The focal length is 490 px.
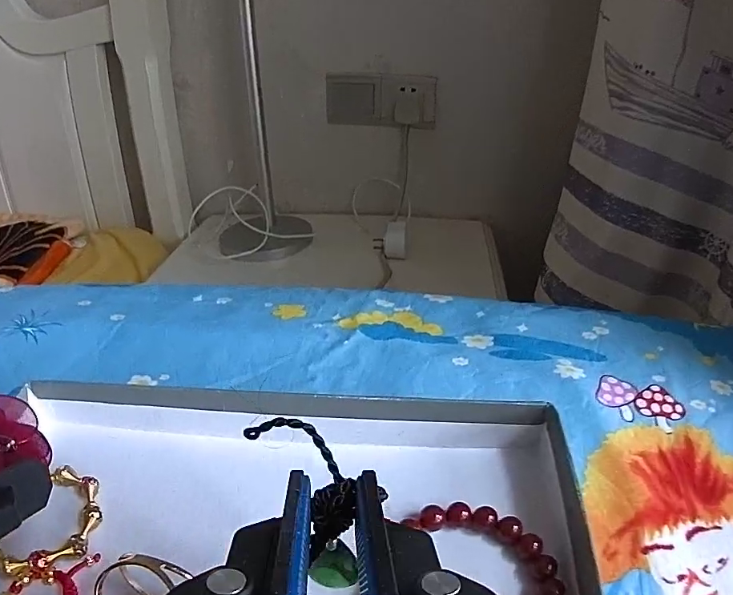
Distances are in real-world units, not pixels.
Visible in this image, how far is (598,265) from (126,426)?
18.91 inches

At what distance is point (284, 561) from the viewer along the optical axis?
73 mm

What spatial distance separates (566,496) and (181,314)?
271 millimetres

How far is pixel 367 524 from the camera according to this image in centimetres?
8.8

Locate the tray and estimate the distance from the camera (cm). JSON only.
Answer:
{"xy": [295, 404], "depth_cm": 23.0}

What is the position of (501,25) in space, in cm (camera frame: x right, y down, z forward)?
(21.3, -42.7, 66.4)

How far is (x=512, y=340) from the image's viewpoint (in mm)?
312

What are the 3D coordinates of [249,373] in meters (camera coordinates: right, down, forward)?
(-0.069, 0.045, 0.285)

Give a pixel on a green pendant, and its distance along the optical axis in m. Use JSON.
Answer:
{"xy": [336, 569], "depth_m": 0.127}

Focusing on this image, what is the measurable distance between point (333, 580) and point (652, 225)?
0.484m

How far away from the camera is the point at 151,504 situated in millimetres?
202

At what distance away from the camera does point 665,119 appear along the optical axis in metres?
0.415

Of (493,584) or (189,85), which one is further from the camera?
(189,85)

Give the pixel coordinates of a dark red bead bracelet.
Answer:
(495, 544)

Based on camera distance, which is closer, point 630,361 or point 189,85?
point 630,361

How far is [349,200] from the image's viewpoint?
846 mm

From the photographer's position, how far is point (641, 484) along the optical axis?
212 mm

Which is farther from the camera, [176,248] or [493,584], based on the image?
[176,248]

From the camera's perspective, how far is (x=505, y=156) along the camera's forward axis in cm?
77.4

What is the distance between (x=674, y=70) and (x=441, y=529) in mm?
477
